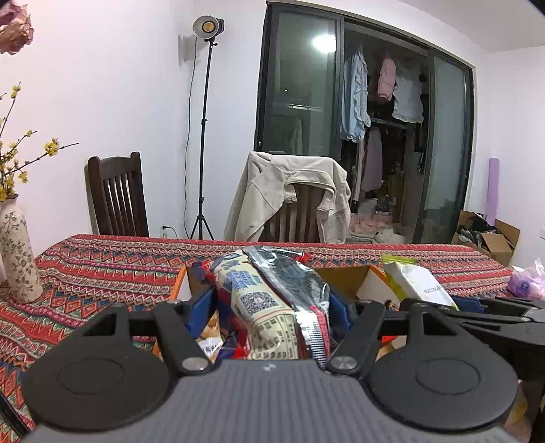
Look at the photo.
Point <238, 188> is at a depth of 1.24 metres.
Depth-wise, of point <198, 352> and point <463, 242>, the nearer is point <198, 352>.
Of point <441, 167> and point <215, 146>, the more distant from the viewpoint is point <441, 167>.
Of point <410, 411> and point <299, 112>, the one farther from the camera is point <299, 112>.
A string stretched from point <463, 242> to point <215, 146> would measure 2.50 metres.
